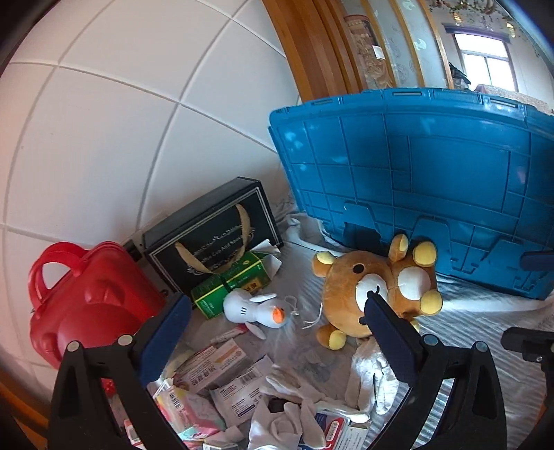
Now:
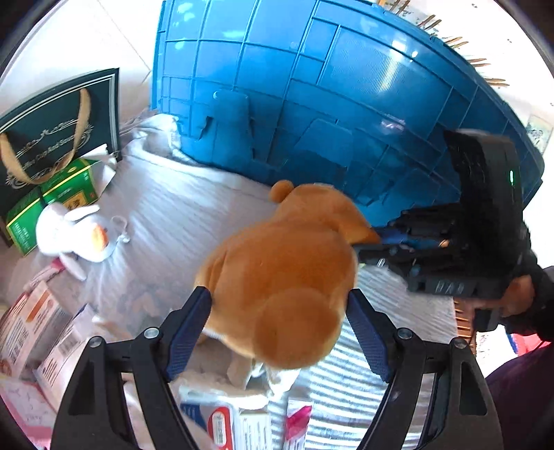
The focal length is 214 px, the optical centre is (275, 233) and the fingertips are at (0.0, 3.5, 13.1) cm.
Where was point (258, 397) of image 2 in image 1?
[362, 416]
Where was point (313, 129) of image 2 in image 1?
[420, 225]
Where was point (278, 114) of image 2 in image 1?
[392, 217]
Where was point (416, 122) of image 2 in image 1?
[490, 201]
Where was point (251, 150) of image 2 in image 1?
[382, 243]
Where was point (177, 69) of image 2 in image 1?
[309, 185]
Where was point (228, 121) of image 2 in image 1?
[361, 225]
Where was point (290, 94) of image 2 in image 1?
[396, 201]
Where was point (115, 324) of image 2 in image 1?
[285, 368]
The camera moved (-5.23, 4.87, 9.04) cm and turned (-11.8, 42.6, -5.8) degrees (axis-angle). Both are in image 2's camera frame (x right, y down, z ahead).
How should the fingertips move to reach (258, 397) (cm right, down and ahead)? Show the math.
Same point in image 1: (362, 416)
Lens distortion: too large to triangulate
Depth ≈ 11.3 cm
Right of the camera ≈ -1.2 cm
Down from the camera ≈ 11.2 cm
From the fingertips = (right, down, depth) - fingertips = (-1.2, 11.2, 11.3) - (0.0, 3.5, 13.1) = (-1.2, 7.7, -1.8) cm
Is that point where the fingertips would close? no
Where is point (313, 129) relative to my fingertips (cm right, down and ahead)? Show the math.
Same point in image 1: (420, 225)
Lens distortion: too large to triangulate
Depth ≈ 19.4 cm
Right of the camera ≈ 3.9 cm
Down from the camera ≈ -10.5 cm
From the fingertips = (right, down, depth) - fingertips = (3.9, -10.5, 19.4) - (0.0, 3.5, 13.1) = (3.9, -14.0, 6.3) cm
Is that point where the fingertips would close? no
